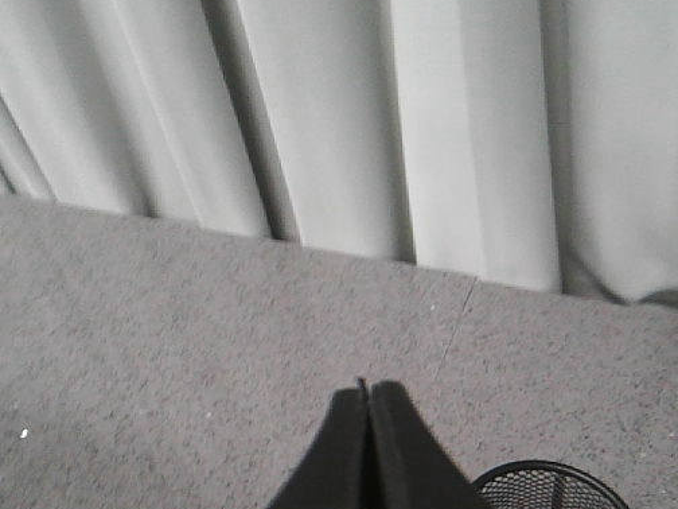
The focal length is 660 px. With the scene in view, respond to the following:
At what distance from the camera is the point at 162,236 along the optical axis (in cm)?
69.3

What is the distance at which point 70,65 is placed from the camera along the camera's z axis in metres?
0.64

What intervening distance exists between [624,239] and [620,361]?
108 mm

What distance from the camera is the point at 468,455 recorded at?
1.450 feet

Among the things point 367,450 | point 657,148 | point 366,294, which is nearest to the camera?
point 367,450

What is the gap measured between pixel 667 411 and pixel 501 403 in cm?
11.2

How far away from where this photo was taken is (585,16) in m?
0.44

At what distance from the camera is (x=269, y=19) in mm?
499

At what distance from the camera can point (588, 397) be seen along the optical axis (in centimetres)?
46.2

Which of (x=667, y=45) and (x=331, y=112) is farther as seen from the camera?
(x=331, y=112)

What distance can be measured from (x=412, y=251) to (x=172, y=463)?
0.935 feet

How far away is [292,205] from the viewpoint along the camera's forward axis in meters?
0.65

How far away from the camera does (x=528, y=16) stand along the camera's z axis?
43.2cm

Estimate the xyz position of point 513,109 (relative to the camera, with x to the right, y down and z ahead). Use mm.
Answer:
(124, -103, 465)

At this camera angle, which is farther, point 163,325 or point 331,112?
point 163,325

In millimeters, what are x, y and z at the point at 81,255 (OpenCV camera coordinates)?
(-260, 1, 685)

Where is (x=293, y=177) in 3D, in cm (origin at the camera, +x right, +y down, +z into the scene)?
(-4.0, -7.0, 59.5)

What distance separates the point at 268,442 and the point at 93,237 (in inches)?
13.66

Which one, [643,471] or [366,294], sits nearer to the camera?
[643,471]

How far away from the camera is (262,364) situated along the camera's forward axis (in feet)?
1.75

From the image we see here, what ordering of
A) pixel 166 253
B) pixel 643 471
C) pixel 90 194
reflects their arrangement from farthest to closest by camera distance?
pixel 90 194 > pixel 166 253 > pixel 643 471

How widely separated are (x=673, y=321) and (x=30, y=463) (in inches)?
19.39

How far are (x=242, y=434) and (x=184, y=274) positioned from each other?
20.5cm
